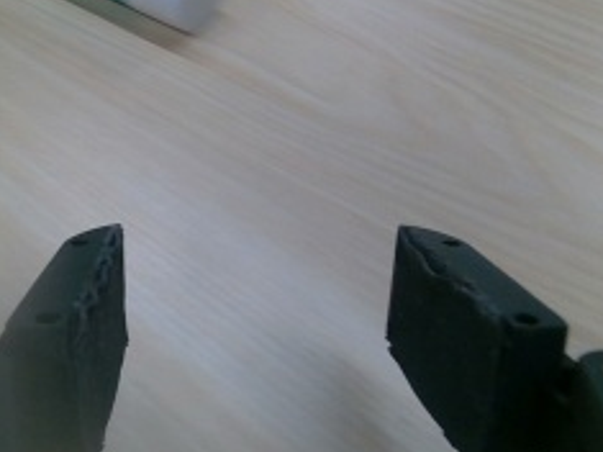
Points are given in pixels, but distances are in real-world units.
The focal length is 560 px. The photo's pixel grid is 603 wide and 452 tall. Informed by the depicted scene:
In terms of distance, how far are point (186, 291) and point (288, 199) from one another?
0.040 m

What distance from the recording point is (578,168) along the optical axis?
0.172 meters

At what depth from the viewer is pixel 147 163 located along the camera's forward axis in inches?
6.53

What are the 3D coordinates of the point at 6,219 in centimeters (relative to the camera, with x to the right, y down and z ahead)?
(-8.7, -0.2, 15.3)

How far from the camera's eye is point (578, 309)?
14.9cm

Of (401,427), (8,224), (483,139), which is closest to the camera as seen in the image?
(401,427)

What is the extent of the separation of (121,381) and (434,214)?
0.310 ft

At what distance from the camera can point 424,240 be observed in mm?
98

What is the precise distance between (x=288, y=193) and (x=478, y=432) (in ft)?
0.311

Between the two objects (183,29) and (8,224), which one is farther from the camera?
(183,29)

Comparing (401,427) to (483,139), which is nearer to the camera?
(401,427)

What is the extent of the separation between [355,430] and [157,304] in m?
0.057

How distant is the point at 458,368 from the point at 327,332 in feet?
0.197

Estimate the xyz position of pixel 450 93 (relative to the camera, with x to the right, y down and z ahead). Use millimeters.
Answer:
(46, -41, 185)

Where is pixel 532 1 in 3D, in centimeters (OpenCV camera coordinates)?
(7.9, -7.8, 20.9)

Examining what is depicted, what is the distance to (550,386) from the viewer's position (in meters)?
0.076

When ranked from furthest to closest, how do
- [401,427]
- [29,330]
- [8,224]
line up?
[8,224], [401,427], [29,330]

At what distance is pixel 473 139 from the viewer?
0.576 feet

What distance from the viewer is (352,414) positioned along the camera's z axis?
131 millimetres

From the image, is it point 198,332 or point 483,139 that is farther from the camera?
point 483,139

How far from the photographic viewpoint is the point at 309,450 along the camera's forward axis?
0.126 metres

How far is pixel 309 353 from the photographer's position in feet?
0.454

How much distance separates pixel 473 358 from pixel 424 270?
1.6 cm
